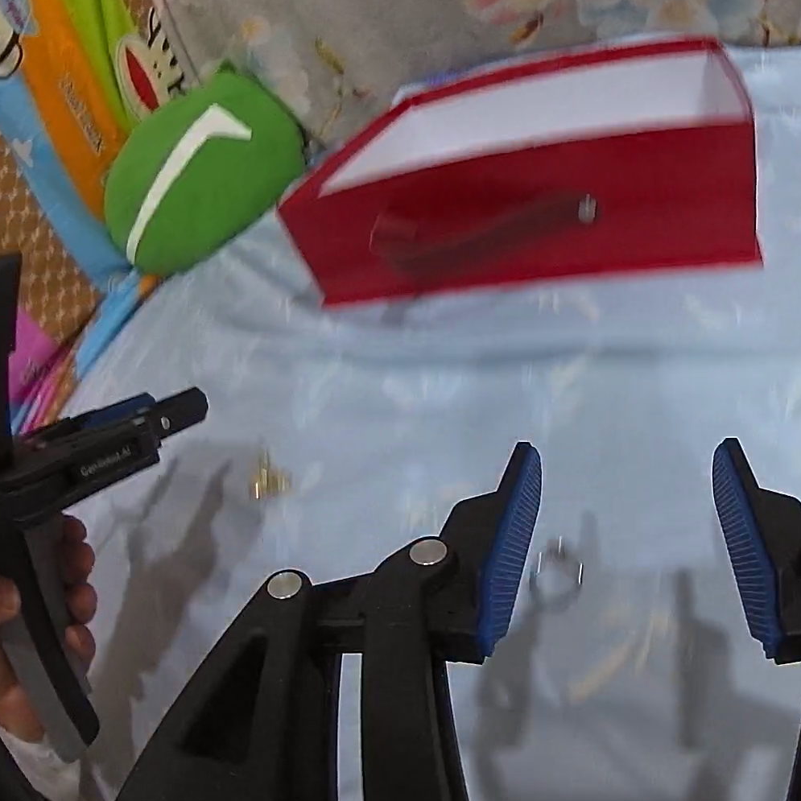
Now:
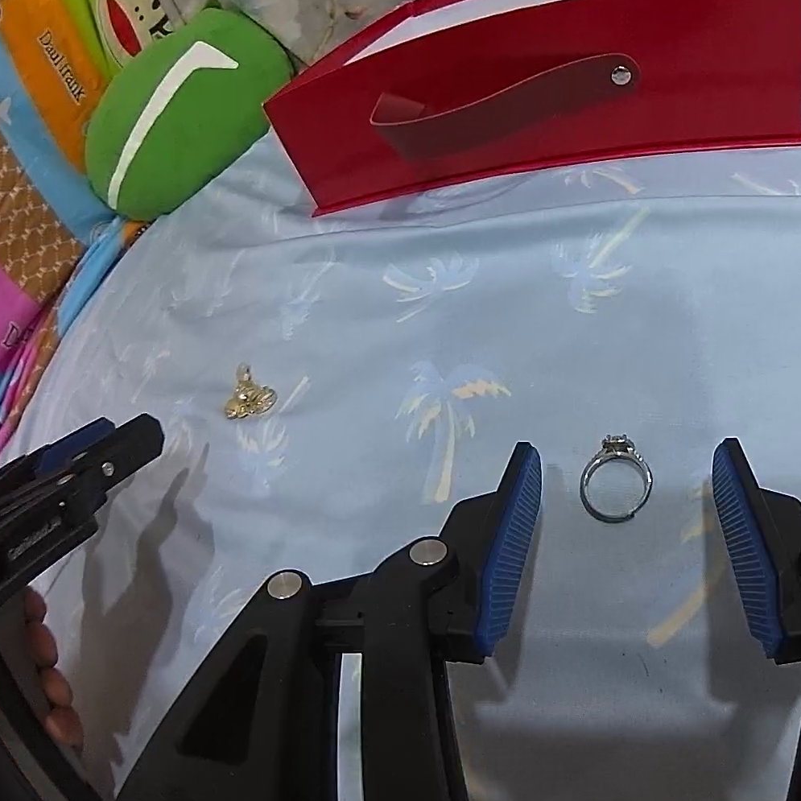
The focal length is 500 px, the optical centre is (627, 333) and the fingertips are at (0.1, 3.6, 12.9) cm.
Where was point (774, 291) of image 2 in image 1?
[701, 421]
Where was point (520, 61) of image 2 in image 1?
[501, 186]
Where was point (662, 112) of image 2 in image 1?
[628, 233]
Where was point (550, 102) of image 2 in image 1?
[525, 233]
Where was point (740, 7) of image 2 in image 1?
[691, 148]
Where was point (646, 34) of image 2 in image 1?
[609, 174]
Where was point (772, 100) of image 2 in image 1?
[724, 226]
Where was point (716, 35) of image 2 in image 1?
[671, 173]
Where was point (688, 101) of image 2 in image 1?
[649, 230]
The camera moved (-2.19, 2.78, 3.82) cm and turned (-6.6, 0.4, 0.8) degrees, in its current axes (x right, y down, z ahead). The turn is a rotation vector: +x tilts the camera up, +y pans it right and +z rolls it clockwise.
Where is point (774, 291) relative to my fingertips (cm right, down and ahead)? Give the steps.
Same point in image 1: (701, 421)
Lens distortion: small
Without the rotation = (701, 421) rotated by (6.6, -0.4, -0.8) degrees = (697, 361)
Shift in x = 697 - 774 = -77 px
Pixels from centre = 697 - 627 = 70 px
Depth = (focal length * move right - pixels from centre * move ahead) / shift = (500 * (-2.19) - 70 * 3.82) / (-77) = (-1095 - 267.4) / (-77) = -1362.4 / (-77) = 17.7 cm
Right of the camera ≈ 5.4 cm
Down from the camera ≈ -1.6 cm
From the fingertips = (right, down, depth) - fingertips = (5.4, -1.6, 17.7) - (0.1, 3.6, 12.9) = (5.3, -5.2, 4.8) cm
Between the fingers? no
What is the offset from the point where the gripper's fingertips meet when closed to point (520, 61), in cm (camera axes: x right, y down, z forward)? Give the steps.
Same point in image 1: (501, 186)
Lens distortion: too large to triangulate
Depth by eye ≈ 21.9 cm
Right of the camera ≈ -5.3 cm
Down from the camera ≈ -13.6 cm
From the fingertips = (right, down, depth) - fingertips = (-5.3, -13.6, 21.9) - (0.1, 3.6, 12.9) = (-5.4, -17.2, 9.0) cm
Between the fingers? no
